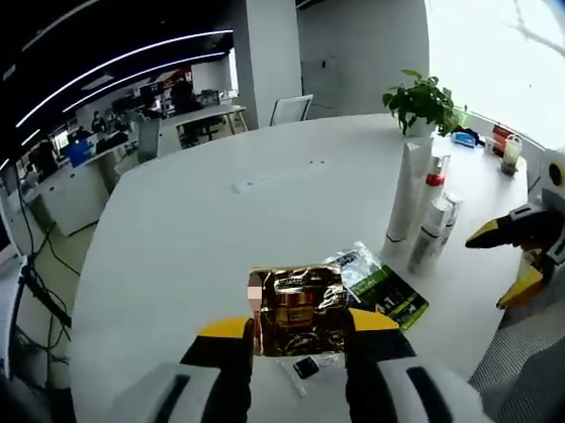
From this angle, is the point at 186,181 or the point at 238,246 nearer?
the point at 238,246

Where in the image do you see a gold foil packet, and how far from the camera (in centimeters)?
(297, 310), 12.1 centimeters

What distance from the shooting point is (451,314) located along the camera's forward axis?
199mm

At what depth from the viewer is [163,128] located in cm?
183.9

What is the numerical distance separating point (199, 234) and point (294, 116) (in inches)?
46.30

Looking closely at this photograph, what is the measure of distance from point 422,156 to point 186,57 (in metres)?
5.976

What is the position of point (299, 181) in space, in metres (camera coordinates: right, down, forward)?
(0.043, -0.077, 0.538)

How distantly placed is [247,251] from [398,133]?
95.8 centimetres

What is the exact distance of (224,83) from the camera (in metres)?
4.772

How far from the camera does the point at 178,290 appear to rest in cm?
28.9

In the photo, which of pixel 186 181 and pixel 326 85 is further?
pixel 326 85

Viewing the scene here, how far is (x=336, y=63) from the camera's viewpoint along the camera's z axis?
2.527 metres

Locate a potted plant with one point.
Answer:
(424,102)

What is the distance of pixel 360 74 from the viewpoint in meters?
2.325

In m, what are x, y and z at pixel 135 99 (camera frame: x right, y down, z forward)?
(-3.283, -2.502, 3.431)

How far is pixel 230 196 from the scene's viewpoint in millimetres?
509

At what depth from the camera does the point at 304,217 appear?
0.414m

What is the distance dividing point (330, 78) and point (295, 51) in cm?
70.1

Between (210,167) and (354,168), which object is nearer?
(354,168)
